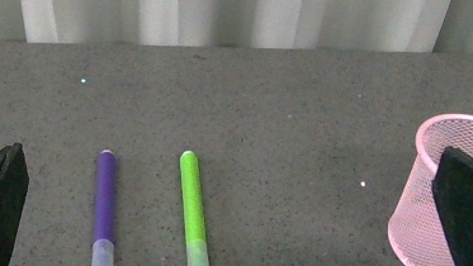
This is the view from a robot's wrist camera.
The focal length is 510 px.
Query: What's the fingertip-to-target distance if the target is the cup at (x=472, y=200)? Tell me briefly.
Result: Something like 4.5 cm.
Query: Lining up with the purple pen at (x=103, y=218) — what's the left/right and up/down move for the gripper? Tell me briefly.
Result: Just 6.8 cm to the left and 23.7 cm down.
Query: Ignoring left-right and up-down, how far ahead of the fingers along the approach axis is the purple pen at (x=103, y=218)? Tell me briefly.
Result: The purple pen at (x=103, y=218): 20.4 cm.
